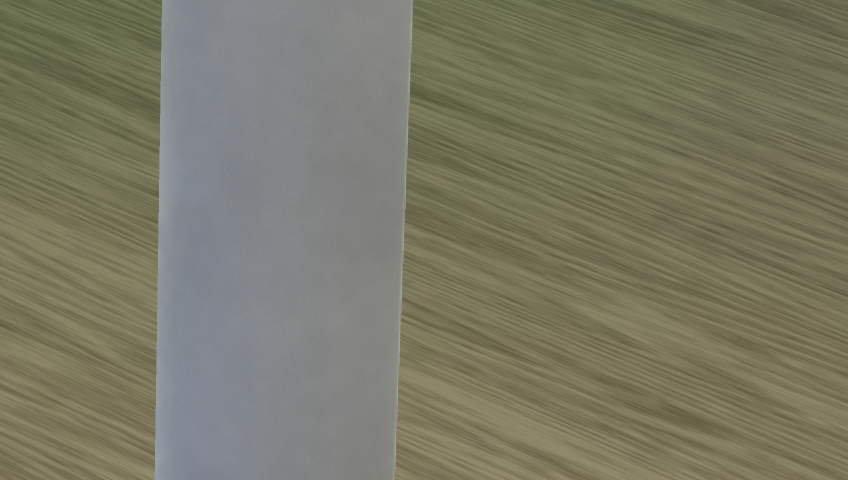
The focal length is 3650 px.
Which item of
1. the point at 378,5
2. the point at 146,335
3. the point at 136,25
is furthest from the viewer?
the point at 136,25

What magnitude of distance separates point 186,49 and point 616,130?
2.711m

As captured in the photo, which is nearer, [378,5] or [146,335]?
[378,5]

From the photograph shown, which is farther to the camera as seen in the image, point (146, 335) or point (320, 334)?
point (146, 335)

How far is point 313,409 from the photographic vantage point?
1.163 metres

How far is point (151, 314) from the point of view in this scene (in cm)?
346.1

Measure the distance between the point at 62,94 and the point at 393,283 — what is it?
2.753 m

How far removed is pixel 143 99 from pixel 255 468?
2739 mm

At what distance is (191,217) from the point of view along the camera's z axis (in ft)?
3.783

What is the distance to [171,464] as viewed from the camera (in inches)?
46.69

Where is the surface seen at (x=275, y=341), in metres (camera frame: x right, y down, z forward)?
(-0.047, 0.032, 1.154)

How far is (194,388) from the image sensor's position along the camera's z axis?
46.05 inches

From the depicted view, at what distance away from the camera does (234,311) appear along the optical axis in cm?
115.3

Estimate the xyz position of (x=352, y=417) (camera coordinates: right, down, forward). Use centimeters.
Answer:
(-2.3, 5.7, 117.2)

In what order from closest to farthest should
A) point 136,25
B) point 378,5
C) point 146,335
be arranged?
1. point 378,5
2. point 146,335
3. point 136,25

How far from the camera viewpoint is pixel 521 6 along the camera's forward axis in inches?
162.21

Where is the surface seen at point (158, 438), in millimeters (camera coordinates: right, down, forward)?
(-87, 65, 1197)

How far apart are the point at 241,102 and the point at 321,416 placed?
10.7 cm

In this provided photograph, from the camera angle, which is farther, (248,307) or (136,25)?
(136,25)

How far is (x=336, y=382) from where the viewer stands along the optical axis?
1164 millimetres

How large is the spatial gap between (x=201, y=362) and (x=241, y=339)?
0.018 m

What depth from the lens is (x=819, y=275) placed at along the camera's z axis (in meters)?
3.550

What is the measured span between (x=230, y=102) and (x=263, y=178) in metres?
0.026
